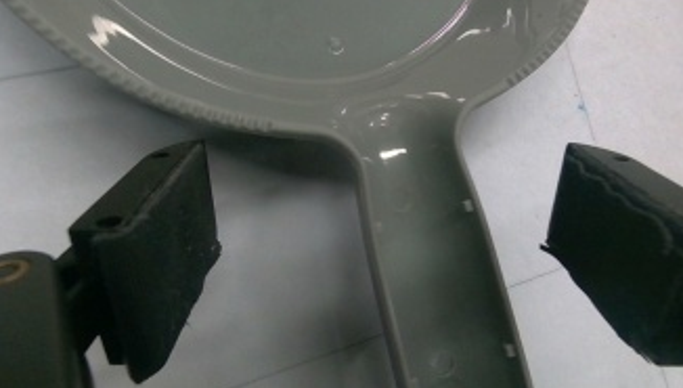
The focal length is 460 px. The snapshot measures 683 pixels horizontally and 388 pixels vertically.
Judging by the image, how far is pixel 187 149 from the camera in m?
0.09

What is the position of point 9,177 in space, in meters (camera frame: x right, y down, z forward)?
(-0.082, -0.004, 0.115)

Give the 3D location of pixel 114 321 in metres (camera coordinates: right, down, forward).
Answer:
(-0.036, 0.021, 0.073)

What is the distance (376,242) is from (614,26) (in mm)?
127

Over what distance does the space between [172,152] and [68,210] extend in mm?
44

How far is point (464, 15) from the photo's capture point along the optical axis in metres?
0.15

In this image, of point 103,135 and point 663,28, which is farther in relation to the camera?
point 663,28

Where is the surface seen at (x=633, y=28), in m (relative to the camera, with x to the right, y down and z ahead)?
(0.106, -0.060, 0.163)

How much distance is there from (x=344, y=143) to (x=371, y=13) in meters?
0.05

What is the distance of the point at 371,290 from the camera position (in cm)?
13.1

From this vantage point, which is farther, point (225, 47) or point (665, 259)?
point (225, 47)

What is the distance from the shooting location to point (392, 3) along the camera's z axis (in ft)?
0.47

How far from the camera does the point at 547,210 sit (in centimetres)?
14.6

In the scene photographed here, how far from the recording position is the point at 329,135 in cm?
11.1

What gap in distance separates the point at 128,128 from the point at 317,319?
72mm

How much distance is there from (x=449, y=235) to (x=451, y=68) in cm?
5.8

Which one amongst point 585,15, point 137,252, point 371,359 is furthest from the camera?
point 585,15

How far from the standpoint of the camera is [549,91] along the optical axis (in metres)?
0.15

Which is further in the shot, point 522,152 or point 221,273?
point 522,152

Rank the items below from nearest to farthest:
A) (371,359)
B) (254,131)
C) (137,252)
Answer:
(137,252), (254,131), (371,359)

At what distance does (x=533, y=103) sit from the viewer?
150mm

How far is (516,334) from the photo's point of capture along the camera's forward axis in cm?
9.9

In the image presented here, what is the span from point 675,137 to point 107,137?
0.19 meters
